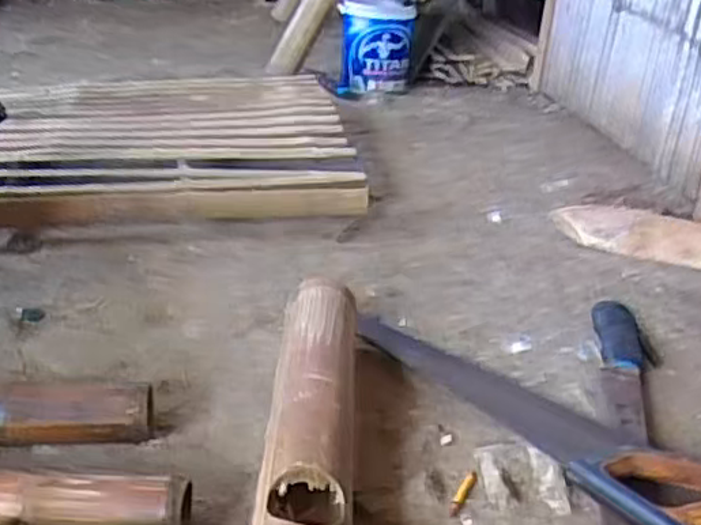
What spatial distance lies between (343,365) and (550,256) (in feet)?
1.72

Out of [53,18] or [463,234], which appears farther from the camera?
[53,18]

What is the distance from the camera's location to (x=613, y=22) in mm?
1651

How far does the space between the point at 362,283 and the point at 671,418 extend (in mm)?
412

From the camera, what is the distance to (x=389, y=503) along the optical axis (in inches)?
27.91

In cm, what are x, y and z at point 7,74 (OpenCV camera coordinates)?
(-86.3, -47.4, 207.2)

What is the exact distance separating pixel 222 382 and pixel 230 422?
0.217 ft

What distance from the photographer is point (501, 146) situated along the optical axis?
161.5 centimetres

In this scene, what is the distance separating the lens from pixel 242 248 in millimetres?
1180

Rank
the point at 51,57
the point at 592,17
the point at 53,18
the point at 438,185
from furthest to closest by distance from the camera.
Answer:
the point at 53,18
the point at 51,57
the point at 592,17
the point at 438,185

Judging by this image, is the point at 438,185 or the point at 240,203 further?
the point at 438,185

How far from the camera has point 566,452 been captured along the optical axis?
2.423ft

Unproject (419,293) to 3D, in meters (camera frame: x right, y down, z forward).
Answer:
(0.090, 0.040, 1.063)

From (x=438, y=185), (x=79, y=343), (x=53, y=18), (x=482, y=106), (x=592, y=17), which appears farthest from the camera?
(x=53, y=18)

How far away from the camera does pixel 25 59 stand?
2.23 meters

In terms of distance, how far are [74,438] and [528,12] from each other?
206.8 cm

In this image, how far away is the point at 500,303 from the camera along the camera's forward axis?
1.05 metres

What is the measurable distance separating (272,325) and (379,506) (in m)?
0.32

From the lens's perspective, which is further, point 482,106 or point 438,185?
point 482,106

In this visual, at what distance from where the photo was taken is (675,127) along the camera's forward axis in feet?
4.65

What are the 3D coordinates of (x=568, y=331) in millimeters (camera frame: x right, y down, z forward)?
(268, 85, 1005)

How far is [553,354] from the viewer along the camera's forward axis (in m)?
0.96

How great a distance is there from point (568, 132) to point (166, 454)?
1250mm
